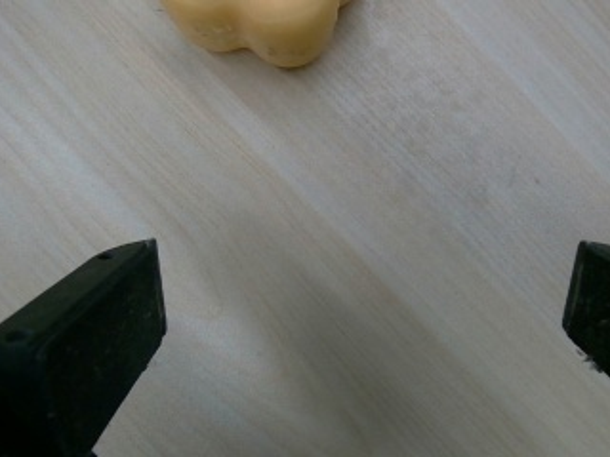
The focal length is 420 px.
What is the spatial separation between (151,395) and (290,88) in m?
0.113

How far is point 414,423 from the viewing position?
0.454ft

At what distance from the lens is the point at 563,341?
13.8 centimetres

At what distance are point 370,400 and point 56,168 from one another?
13.1 cm

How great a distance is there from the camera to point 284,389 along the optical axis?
140mm

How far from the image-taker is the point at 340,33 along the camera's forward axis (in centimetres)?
14.1

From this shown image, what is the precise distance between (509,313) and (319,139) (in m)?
0.088

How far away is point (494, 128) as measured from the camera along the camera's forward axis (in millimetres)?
139

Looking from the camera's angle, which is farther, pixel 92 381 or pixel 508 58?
pixel 508 58

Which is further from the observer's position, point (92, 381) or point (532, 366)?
point (532, 366)

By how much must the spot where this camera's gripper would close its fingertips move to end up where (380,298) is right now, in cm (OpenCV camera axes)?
(1.1, 1.7, 2.7)

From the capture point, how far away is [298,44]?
115mm

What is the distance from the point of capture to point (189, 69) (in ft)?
0.466

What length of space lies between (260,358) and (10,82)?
12.5 centimetres

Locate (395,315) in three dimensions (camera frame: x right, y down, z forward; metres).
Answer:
(0.031, 0.029, 0.139)

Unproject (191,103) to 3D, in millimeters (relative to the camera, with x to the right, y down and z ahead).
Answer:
(-38, -42, 142)

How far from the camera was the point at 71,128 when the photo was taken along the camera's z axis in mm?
143

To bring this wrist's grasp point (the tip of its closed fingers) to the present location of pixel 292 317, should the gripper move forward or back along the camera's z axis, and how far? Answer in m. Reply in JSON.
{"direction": "forward", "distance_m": 0.028}

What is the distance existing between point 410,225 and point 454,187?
0.020m

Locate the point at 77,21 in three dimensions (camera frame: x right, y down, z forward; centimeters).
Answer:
(-7.7, -7.0, 14.4)

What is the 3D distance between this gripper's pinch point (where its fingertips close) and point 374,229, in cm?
3.0

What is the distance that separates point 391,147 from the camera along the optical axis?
0.459 feet

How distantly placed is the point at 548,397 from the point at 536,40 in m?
0.124

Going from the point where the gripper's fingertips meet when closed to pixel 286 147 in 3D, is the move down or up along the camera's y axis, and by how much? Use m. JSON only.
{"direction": "up", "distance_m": 0.034}
